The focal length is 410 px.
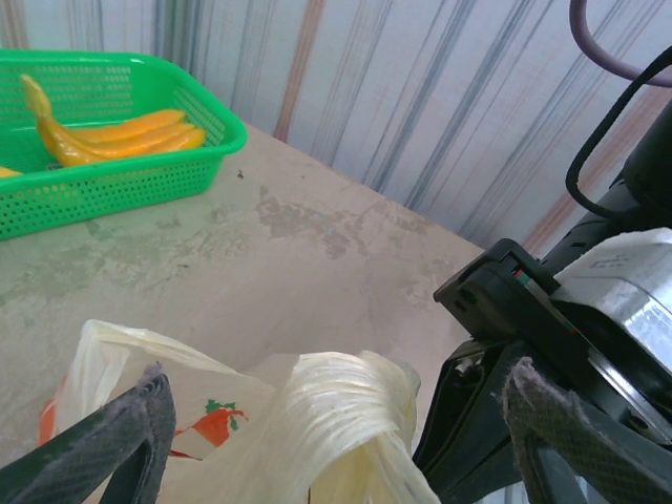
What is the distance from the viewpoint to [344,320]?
0.495m

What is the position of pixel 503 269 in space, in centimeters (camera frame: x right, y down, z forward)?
(6.4, 0.7, 15.2)

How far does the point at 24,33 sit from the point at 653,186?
0.730 metres

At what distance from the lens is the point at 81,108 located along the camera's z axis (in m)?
0.591

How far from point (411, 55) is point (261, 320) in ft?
1.599

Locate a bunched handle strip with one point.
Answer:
(341, 411)

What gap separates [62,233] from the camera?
1.488 feet

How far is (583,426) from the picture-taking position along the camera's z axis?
0.225 feet

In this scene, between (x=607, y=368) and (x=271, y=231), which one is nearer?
(x=607, y=368)

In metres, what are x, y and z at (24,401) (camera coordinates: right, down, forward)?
(-0.247, 0.123, 0.326)

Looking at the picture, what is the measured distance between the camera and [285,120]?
804mm

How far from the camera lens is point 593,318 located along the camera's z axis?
0.372ft

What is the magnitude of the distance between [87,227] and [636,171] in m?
0.511

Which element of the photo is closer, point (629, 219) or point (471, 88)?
point (629, 219)

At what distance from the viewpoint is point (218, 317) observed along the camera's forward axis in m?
0.442

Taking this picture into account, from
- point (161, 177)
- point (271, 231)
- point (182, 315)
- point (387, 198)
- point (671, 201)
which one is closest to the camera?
point (671, 201)

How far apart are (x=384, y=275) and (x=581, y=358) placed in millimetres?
439

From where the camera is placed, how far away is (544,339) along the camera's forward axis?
0.469 feet
